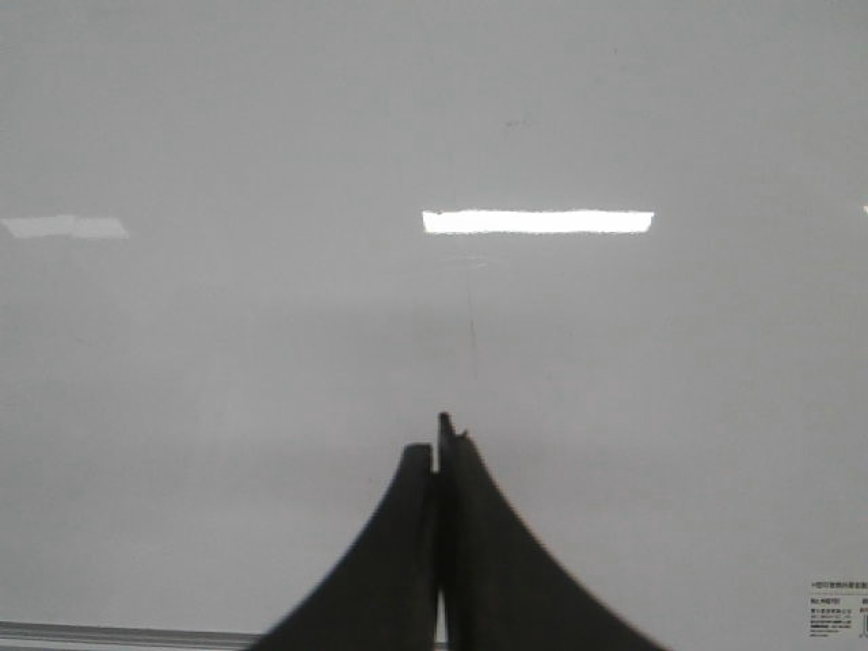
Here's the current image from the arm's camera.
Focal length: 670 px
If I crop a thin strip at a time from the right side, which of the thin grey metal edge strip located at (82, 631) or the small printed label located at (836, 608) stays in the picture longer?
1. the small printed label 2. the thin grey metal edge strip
2
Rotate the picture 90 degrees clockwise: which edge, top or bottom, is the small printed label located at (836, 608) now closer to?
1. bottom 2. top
1
